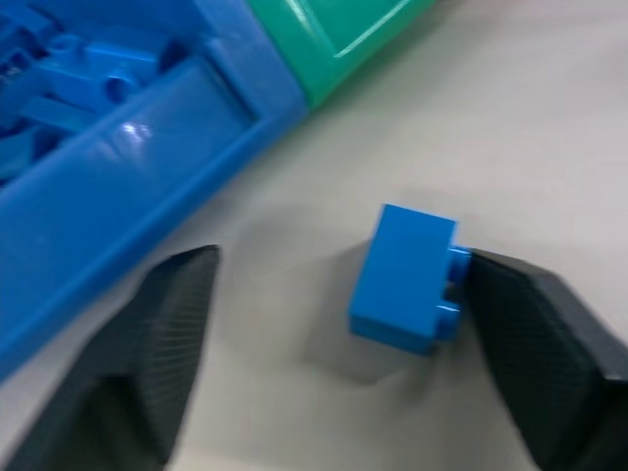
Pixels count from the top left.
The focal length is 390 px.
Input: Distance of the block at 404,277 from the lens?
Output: 0.09m
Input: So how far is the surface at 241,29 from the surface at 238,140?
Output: 0.02m
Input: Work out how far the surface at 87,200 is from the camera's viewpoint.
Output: 0.07m
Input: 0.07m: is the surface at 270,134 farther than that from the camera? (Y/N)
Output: Y
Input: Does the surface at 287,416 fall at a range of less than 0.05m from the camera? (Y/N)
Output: N
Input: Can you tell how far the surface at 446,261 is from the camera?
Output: 0.09m
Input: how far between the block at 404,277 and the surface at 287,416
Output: 0.04m
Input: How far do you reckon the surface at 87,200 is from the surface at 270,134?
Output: 0.04m
